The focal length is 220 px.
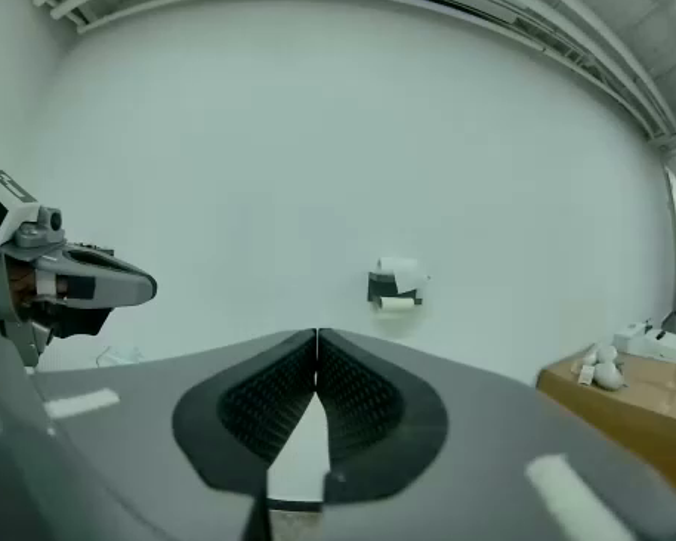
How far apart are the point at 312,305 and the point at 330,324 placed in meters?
0.084

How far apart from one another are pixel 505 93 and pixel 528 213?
25.74 inches

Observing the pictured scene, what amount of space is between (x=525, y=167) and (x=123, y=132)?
182.2cm

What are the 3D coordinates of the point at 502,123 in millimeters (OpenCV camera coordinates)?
(810, -658, 793)

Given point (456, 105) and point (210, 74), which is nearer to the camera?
point (210, 74)

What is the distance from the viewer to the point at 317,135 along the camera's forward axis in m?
0.680

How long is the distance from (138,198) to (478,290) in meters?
1.323

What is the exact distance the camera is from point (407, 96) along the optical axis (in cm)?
72.5

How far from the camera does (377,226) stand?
732mm

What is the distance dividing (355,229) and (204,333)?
1.975ft

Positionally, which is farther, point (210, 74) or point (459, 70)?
point (459, 70)

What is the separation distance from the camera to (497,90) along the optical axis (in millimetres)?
785

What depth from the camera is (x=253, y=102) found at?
25.09 inches

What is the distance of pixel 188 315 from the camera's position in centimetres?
65.9

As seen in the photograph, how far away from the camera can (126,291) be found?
5.21 inches

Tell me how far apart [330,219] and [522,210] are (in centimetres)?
85.5

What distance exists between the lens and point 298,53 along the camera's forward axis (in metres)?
0.644

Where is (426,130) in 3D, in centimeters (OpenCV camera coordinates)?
(36.4, -53.6, 74.3)

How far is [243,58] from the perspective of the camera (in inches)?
24.20

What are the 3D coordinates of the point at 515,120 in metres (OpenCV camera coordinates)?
(0.920, -0.699, 0.802)
